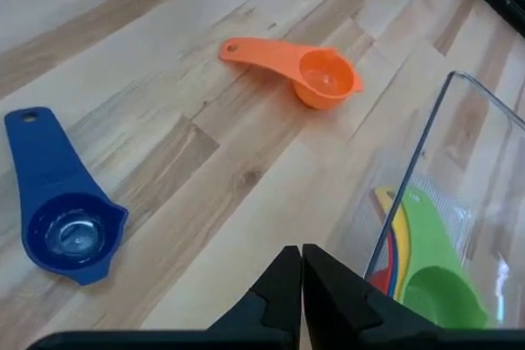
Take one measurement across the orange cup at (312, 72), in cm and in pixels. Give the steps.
Physical size ≈ 11.2 cm
Edges: (247, 38), (351, 93)
Size in pixels = √((351 - 247)² + (93 - 38)²) = 118 px
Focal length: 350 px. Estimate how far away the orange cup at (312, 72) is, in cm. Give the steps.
Depth = focal length × physical size / size in pixels = 350 × 11.2 / 118 = 33.2 cm
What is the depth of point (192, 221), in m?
0.265
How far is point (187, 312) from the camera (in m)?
0.241
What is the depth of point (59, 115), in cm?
25.4
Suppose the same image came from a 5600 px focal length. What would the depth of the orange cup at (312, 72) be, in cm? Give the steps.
Depth = focal length × physical size / size in pixels = 5600 × 11.2 / 118 = 531.5 cm
